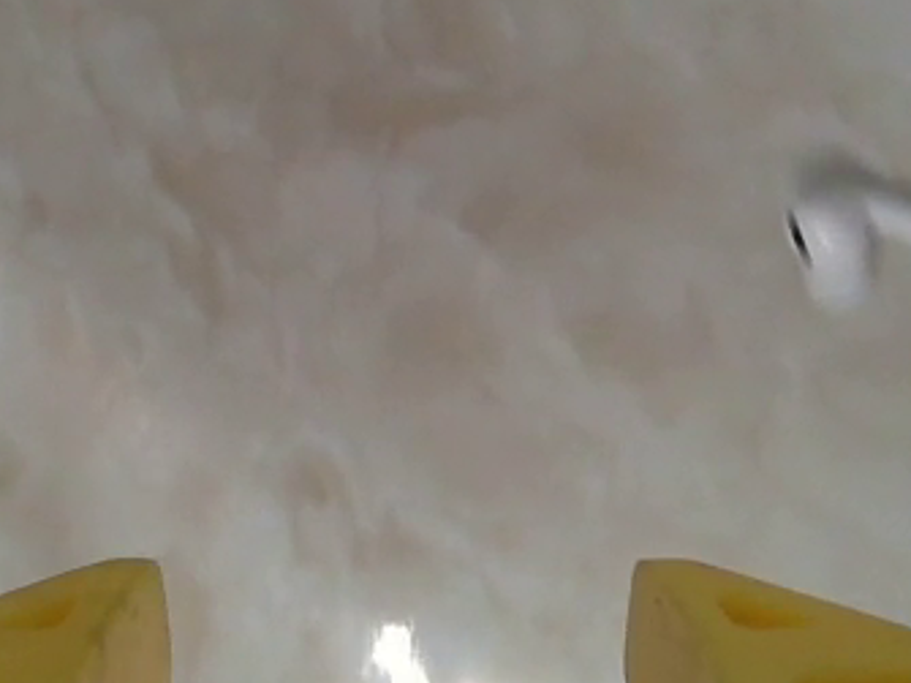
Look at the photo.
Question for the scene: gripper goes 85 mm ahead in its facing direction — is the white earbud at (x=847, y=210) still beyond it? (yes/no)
Yes
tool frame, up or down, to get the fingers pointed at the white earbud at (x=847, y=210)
Down
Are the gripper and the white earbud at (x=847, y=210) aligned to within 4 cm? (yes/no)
No
